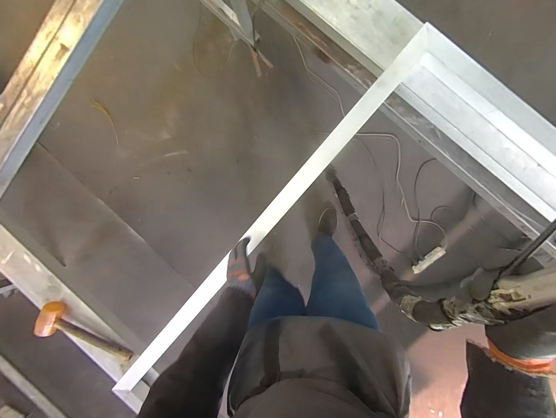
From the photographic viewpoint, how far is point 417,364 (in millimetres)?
1453

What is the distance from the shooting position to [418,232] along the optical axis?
4.172 feet

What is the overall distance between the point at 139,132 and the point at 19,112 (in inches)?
23.37

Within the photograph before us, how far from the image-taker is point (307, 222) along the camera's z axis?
4.227 feet

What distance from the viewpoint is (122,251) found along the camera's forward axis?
4.753 ft

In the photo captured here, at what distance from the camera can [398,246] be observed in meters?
1.301

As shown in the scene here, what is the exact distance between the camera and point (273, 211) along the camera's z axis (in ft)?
2.169

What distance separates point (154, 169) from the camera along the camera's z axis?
4.714 ft

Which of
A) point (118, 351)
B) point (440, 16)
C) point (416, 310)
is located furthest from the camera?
point (440, 16)

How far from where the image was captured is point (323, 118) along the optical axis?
131.7cm

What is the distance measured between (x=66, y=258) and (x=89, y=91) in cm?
116.0

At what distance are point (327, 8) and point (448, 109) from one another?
1.433 feet

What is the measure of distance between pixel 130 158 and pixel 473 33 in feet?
6.588

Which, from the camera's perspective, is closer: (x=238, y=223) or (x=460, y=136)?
(x=460, y=136)

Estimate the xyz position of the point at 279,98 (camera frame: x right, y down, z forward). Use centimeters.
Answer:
(0.9, -57.3, 121.6)

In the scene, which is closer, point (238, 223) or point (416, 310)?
point (416, 310)

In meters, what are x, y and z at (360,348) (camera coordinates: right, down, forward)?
(0.164, 0.277, 0.466)

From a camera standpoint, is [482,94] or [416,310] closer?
[416,310]

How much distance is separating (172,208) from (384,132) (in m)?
1.280

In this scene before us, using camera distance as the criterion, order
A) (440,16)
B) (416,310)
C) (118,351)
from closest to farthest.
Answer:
(416,310)
(118,351)
(440,16)

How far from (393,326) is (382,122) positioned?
1082 millimetres

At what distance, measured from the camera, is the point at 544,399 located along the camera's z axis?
26.4 centimetres

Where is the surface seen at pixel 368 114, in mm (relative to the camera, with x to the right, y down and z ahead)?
(246, -257, 636)
